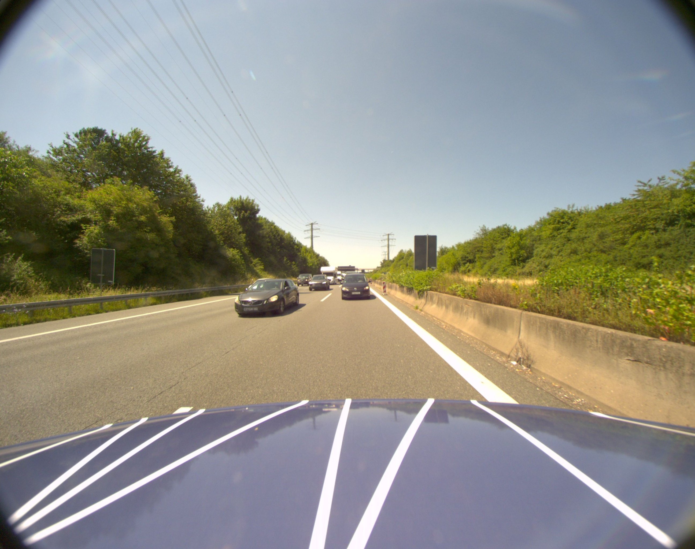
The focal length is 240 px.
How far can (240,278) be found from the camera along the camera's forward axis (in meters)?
34.9

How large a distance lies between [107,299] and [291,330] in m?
11.9

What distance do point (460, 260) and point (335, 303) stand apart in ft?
180

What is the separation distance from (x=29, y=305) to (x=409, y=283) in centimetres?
1628

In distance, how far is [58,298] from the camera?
38.0 feet

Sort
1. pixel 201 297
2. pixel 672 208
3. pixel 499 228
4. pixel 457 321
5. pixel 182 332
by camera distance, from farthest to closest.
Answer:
pixel 499 228 → pixel 672 208 → pixel 201 297 → pixel 182 332 → pixel 457 321

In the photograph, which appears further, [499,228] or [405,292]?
[499,228]

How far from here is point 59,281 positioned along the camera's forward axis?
14.2 metres

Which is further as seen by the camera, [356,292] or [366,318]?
[356,292]

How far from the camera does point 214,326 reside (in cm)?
849

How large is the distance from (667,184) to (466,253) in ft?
115

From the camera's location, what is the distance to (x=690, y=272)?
1845 centimetres

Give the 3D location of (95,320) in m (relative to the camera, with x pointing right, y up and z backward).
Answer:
(-10.95, -1.86, -10.53)

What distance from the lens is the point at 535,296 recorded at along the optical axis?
4.84 m

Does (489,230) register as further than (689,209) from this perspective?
Yes

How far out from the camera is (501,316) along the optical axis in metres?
4.69

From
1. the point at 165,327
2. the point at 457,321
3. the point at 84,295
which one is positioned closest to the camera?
the point at 457,321

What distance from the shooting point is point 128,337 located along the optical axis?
23.7ft

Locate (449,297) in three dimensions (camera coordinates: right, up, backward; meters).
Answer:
(3.09, -0.62, -7.52)

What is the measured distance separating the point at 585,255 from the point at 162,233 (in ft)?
138

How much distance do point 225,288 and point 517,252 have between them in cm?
4133

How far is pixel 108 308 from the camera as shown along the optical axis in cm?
1291

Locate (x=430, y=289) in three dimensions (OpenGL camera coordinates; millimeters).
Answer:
(3225, -478, -9646)
